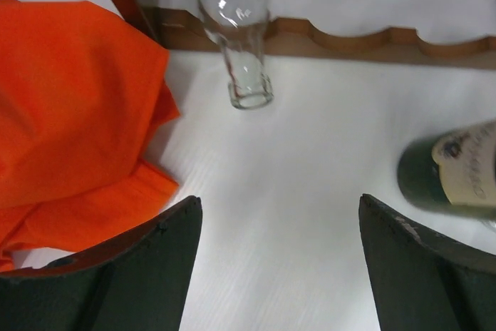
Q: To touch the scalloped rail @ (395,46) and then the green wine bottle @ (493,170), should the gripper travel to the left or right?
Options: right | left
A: right
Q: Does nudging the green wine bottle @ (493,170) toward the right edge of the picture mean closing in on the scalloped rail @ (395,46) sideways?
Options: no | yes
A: no
